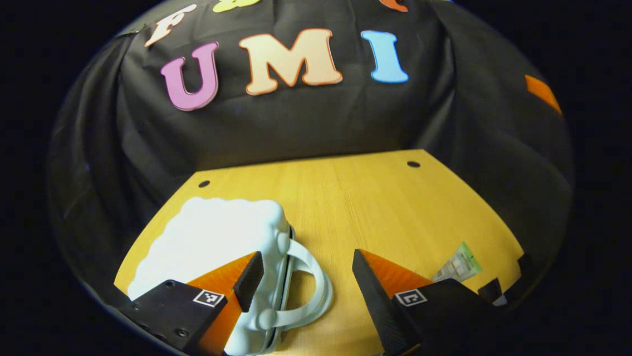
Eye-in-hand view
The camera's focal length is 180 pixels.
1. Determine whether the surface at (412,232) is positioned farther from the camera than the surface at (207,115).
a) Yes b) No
b
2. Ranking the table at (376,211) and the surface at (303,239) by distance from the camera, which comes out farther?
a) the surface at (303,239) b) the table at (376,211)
b
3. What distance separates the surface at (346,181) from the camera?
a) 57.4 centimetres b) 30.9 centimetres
a
